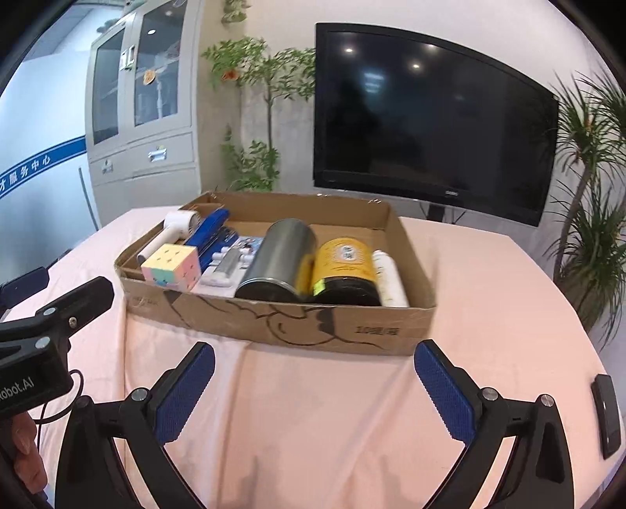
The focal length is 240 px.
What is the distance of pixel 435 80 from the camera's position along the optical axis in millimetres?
616

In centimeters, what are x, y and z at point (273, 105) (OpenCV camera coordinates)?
(-19.0, -84.4, 103.2)

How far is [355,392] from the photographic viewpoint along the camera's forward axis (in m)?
0.241

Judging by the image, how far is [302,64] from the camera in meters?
0.848

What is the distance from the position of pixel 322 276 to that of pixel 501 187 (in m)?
1.016

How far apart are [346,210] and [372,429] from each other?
0.480 metres

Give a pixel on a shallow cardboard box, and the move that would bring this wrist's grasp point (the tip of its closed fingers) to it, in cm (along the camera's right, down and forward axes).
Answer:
(274, 320), offset (-4.0, 2.2, 13.1)

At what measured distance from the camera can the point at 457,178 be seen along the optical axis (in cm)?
81.3

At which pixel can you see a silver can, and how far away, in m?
(280, 258), 0.315 m

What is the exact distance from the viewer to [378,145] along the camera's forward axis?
2.728 feet

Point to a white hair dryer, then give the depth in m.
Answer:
(168, 235), 0.384 m

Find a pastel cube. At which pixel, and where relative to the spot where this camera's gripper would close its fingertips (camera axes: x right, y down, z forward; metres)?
(169, 266), offset (-0.184, -0.039, 0.148)

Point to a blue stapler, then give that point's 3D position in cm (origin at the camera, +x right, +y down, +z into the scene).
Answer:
[207,231], at (-17.8, -6.4, 39.1)

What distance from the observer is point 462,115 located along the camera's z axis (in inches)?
26.11

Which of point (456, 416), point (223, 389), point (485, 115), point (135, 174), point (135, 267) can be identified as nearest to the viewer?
point (456, 416)

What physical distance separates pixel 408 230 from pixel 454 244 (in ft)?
0.429

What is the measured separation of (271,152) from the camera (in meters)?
1.145

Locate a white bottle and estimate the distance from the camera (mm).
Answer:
(387, 278), 325 mm

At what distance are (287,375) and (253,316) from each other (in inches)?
3.11

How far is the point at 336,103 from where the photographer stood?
773 millimetres

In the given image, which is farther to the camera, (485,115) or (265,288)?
(485,115)

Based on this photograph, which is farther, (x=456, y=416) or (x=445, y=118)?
(x=445, y=118)

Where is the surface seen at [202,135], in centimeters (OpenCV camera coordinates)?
(-43.9, -54.2, 80.2)
